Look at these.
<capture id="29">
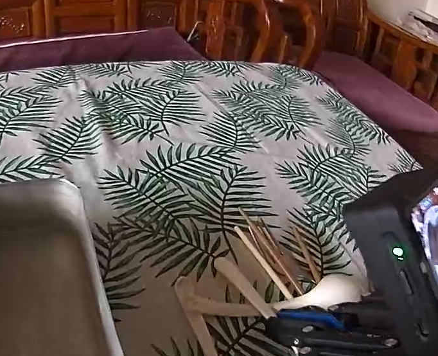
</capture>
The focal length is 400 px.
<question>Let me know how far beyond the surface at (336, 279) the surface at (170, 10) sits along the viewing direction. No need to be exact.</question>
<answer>96 centimetres</answer>
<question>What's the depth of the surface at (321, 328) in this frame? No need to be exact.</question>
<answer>24 centimetres</answer>
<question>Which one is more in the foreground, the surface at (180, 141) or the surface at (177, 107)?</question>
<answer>the surface at (180, 141)</answer>
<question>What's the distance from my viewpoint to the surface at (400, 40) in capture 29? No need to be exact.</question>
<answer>139 centimetres</answer>
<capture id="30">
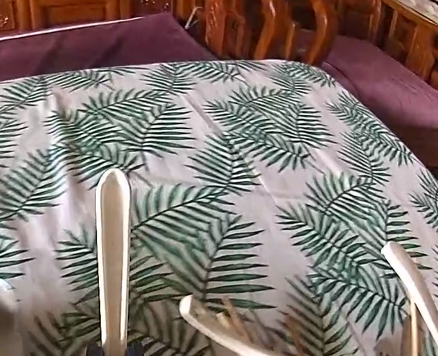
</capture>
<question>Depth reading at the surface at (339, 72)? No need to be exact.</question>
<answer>97 centimetres</answer>
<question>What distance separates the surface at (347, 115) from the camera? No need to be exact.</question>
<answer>60 centimetres</answer>
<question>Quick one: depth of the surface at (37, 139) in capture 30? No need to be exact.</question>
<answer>42 centimetres</answer>
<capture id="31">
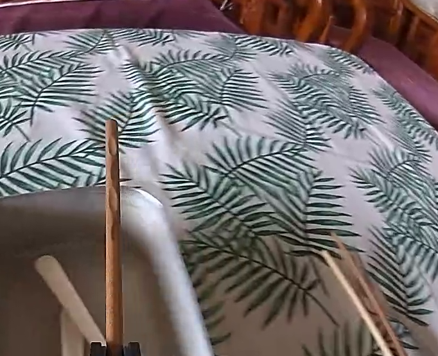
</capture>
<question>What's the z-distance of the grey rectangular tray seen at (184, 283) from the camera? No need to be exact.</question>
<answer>19 centimetres</answer>
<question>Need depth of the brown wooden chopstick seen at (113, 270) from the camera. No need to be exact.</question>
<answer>13 centimetres</answer>
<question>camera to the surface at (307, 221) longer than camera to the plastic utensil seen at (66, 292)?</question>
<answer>yes</answer>
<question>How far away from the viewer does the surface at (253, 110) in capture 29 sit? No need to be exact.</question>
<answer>60 centimetres</answer>
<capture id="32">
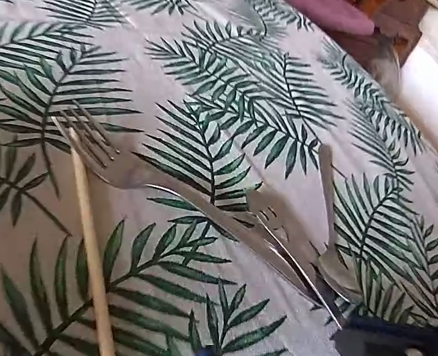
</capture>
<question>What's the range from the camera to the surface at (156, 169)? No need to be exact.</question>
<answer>22 centimetres</answer>
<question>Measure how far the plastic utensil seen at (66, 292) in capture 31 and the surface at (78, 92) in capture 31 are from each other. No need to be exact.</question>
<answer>25 centimetres</answer>
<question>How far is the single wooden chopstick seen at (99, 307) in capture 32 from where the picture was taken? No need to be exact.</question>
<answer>15 centimetres</answer>
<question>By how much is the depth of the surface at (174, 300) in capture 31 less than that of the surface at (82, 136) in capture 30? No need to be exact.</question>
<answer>22 centimetres</answer>
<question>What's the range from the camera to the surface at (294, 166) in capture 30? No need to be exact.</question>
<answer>46 centimetres</answer>
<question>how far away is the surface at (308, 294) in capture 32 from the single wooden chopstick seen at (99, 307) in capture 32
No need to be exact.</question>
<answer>11 centimetres</answer>
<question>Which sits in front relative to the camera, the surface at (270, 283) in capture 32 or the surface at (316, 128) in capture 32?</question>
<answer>the surface at (270, 283) in capture 32</answer>
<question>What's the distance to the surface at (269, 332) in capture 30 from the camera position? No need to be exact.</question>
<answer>28 centimetres</answer>
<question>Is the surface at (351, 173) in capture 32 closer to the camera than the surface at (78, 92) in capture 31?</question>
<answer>yes</answer>
